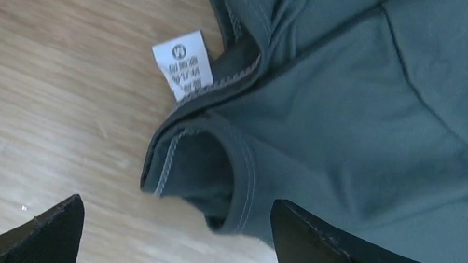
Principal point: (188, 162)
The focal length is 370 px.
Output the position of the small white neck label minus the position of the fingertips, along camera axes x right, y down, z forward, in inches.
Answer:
(0.0, -2.8, 1.2)
